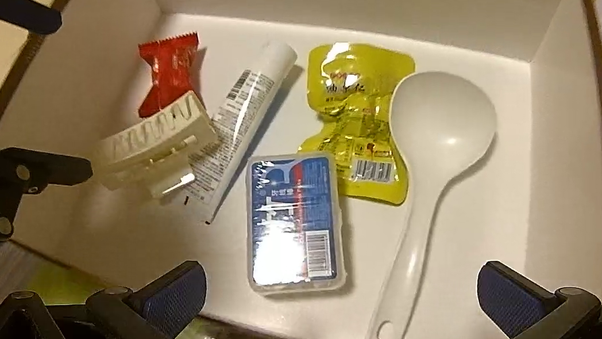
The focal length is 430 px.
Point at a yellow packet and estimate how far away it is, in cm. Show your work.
Position in the image: (353, 81)
Edges: (350, 196), (366, 44)
Span in pixels = sqrt((366 - 350)^2 + (196 - 44)^2) = 153 px
Physical span: about 10.6 cm
Distance from the camera = focal length * physical span / span in pixels = 430 * 10.6 / 153 = 29.8 cm
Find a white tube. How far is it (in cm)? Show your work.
Position in the image: (238, 118)
Edges: (194, 204), (278, 43)
Span in pixels = sqrt((278 - 194)^2 + (204 - 43)^2) = 182 px
Physical span: about 13.2 cm
Distance from the camera = focal length * physical span / span in pixels = 430 * 13.2 / 182 = 31.2 cm
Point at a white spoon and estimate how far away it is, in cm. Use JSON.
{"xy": [442, 120], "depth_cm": 28.6}
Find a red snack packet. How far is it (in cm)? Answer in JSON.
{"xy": [171, 55], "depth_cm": 31.4}
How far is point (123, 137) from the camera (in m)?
0.265
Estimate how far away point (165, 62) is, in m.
0.311
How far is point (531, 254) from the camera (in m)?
0.256
